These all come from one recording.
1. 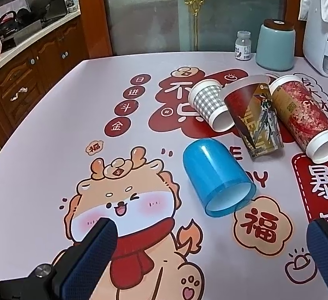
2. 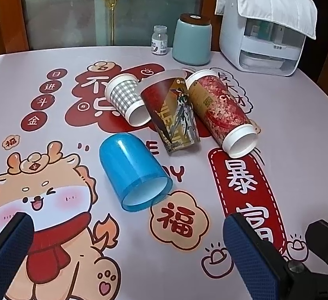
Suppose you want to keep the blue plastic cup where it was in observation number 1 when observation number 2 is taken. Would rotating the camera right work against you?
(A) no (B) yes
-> B
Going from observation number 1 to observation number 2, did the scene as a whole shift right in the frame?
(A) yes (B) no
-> B
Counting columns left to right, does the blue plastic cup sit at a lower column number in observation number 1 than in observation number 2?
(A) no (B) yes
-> A
